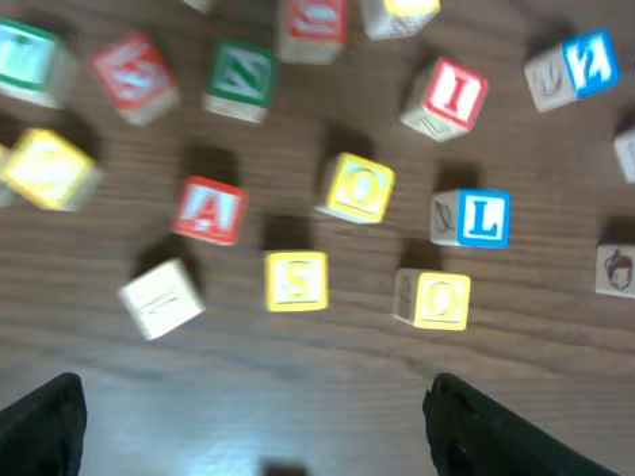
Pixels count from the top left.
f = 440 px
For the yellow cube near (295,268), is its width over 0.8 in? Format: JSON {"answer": true}
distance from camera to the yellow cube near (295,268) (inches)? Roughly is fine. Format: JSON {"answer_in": 9}
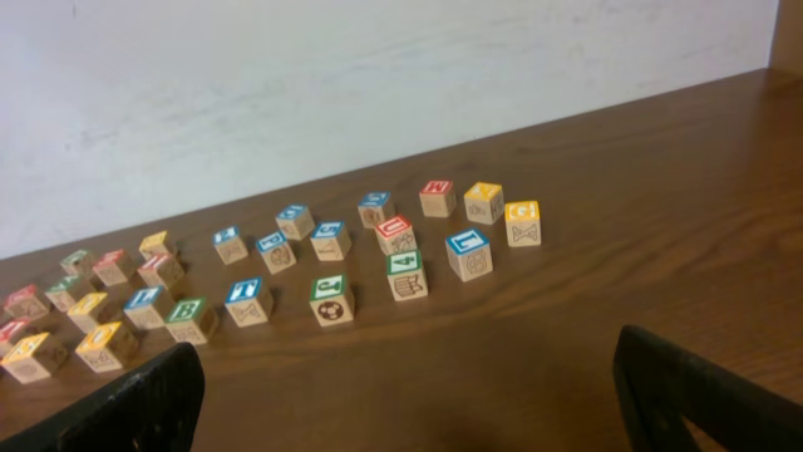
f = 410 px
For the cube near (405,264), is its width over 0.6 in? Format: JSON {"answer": true}
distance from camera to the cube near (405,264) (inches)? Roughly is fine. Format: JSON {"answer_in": 14}
